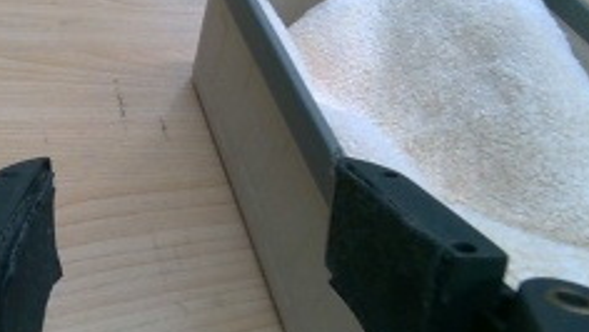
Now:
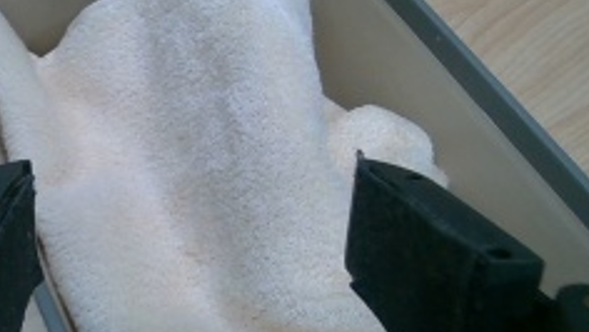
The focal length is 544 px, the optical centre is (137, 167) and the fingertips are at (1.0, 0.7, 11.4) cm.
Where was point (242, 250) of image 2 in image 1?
[524, 179]
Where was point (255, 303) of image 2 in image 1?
[546, 221]
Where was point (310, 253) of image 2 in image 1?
out of view
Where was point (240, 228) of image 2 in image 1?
[523, 160]
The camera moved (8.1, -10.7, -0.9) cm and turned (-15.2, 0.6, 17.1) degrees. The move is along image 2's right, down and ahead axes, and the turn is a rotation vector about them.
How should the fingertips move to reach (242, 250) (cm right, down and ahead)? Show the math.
Same point in image 1: (524, 179)
Lens distortion: small
Without the rotation = (524, 179) rotated by (15.2, -0.6, -17.1) degrees = (502, -87)
Shift in y = -87 − 250 = -337 px
Pixels from centre = -87 − 167 = -254 px
Depth = (focal length × move down − pixels from centre × move ahead) ÷ shift = (544 × (-10.7) − (-254) × (-0.9)) ÷ (-337) = (-5820.8 − 228.6) ÷ (-337) = -6049.4 ÷ (-337) = 18.0 cm
Right of the camera = (x − centre x) × depth ÷ focal length = (242 − 137) × 18.0 ÷ 544 = 3.5 cm
Down from the camera = (y − centre y) × depth ÷ focal length = (250 − 167) × 18.0 ÷ 544 = 2.7 cm
From the fingertips = (right, down, depth) − fingertips = (3.5, 2.7, 18.0) − (1.0, 0.7, 11.4) = (2.5, 2.0, 6.6) cm
If I closed now, would that point be between the fingertips? no
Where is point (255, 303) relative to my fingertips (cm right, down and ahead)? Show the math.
Same point in image 1: (546, 221)
Lens distortion: small
Without the rotation = (546, 221) rotated by (15.2, -0.6, -17.1) degrees = (529, -49)
Shift in y = -49 − 303 = -352 px
Pixels from centre = -49 − 167 = -216 px
Depth = (focal length × move down − pixels from centre × move ahead) ÷ shift = (544 × (-10.7) − (-216) × (-0.9)) ÷ (-352) = (-5820.8 − 194.4) ÷ (-352) = -6015.2 ÷ (-352) = 17.1 cm
Right of the camera = (x − centre x) × depth ÷ focal length = (255 − 137) × 17.1 ÷ 544 = 3.7 cm
Down from the camera = (y − centre y) × depth ÷ focal length = (303 − 167) × 17.1 ÷ 544 = 4.3 cm
From the fingertips = (right, down, depth) − fingertips = (3.7, 4.3, 17.1) − (1.0, 0.7, 11.4) = (2.7, 3.6, 5.7) cm
If I closed now, would that point be between the fingertips? no
